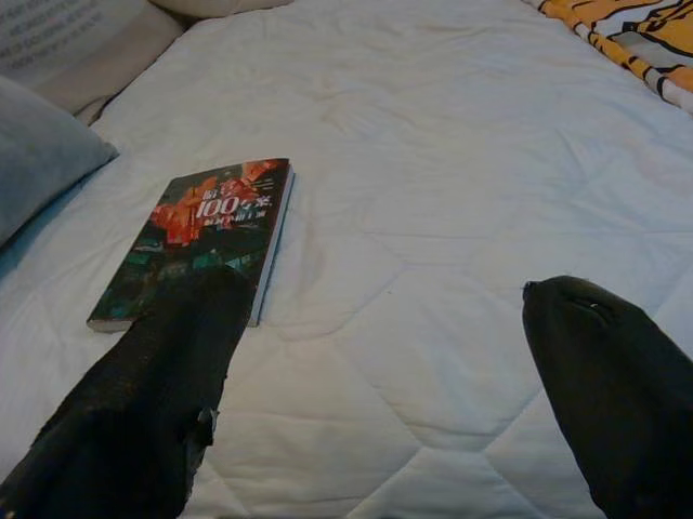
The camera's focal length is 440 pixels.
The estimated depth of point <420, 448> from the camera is 0.272 metres.
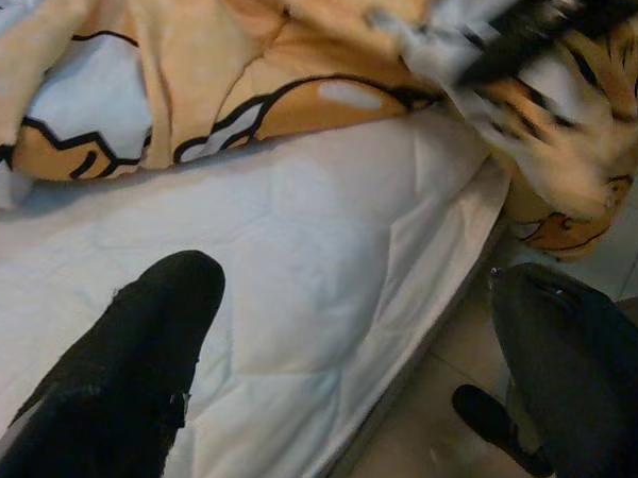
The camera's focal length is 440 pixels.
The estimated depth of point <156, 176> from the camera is 0.312 metres.
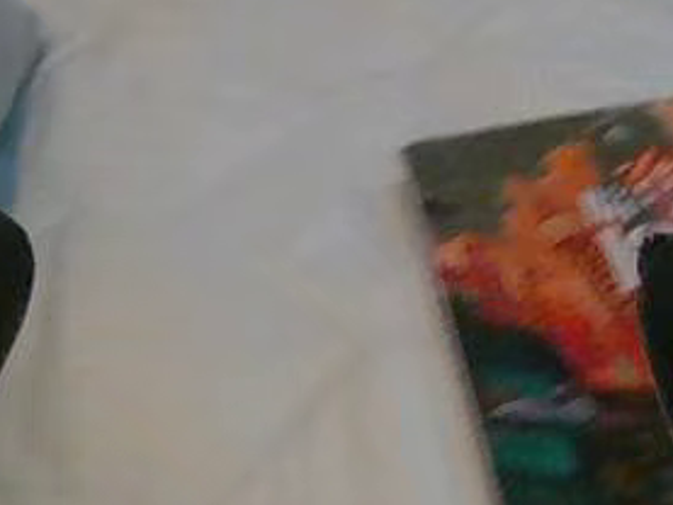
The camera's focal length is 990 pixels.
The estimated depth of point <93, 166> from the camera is 0.384 metres.
